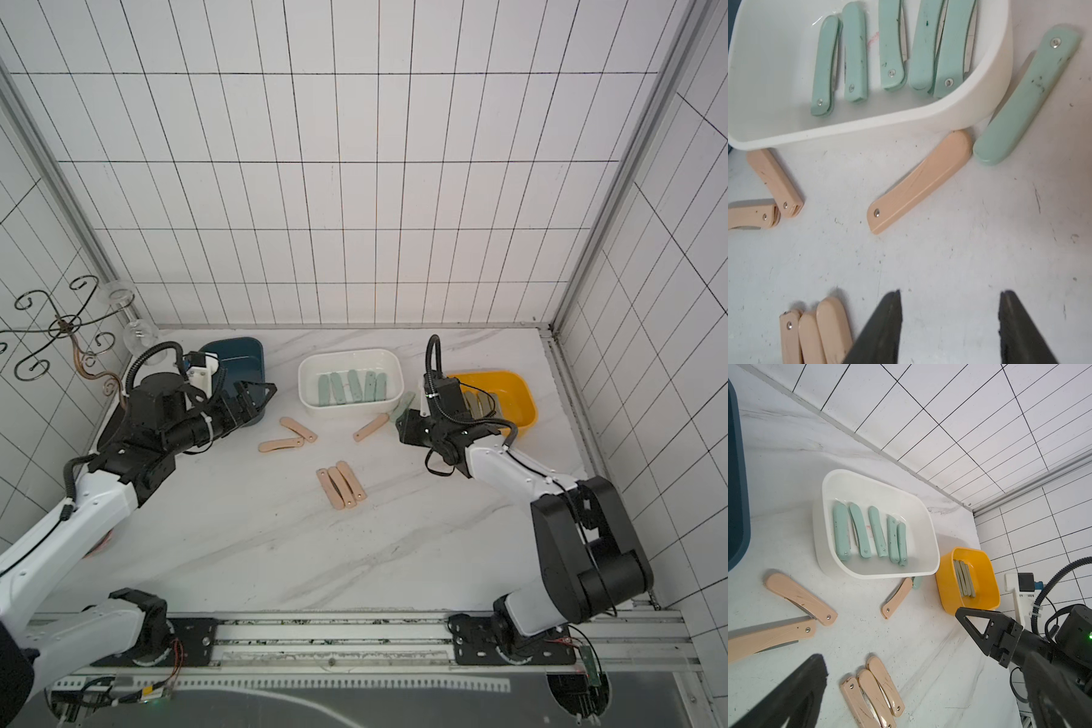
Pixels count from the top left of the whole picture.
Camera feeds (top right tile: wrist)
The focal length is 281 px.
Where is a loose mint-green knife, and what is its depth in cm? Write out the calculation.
Pixel: (1028, 97)
Opposite edges: (1016, 87), (1043, 104)
Span in pixels = √((1043 − 1016)² + (104 − 87)²) = 32 px
Real span ≈ 2.0 cm
Depth = focal length × real span / span in pixels = 281 × 2.0 / 32 = 17.6 cm
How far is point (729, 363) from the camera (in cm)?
25.9
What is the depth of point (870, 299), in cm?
20.9
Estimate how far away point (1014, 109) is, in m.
0.185
